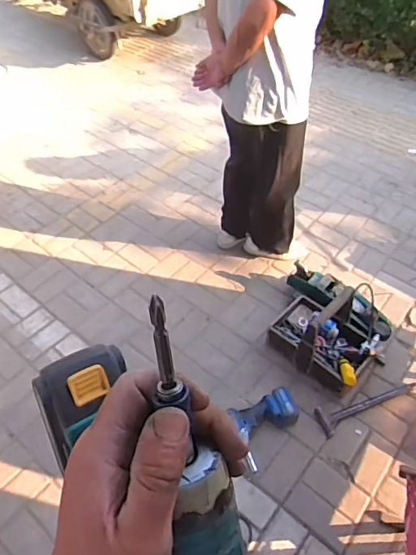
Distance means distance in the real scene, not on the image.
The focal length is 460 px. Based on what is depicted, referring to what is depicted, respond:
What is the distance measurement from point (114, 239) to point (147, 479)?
197.2 centimetres

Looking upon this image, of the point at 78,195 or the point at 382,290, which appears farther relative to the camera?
the point at 78,195

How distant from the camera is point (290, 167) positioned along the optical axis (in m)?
1.559

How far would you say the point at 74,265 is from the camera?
1.994m

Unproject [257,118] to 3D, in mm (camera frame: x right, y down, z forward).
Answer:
(155, -497, 1412)

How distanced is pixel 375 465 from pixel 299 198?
3.963ft

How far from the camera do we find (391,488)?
4.508 feet

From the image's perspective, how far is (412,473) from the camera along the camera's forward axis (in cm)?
118.6

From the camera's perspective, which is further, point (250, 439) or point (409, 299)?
point (409, 299)

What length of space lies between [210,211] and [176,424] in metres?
1.968

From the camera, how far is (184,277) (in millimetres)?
1919

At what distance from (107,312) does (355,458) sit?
101.8 cm

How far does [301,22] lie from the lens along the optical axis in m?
1.221

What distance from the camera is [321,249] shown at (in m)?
2.002

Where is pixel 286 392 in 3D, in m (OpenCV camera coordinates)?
(0.262, 0.381, 1.545)

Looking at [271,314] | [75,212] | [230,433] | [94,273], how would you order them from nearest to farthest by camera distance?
[230,433]
[271,314]
[94,273]
[75,212]

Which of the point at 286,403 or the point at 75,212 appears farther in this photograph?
the point at 75,212

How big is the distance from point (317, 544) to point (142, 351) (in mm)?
812

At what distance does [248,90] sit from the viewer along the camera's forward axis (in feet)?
4.456

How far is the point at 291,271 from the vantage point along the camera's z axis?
1.850 m

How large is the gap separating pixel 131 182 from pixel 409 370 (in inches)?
60.68

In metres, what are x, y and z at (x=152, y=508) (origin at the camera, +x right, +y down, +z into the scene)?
(-0.024, 0.099, 0.203)

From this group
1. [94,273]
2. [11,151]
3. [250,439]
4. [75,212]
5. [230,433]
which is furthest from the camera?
[11,151]
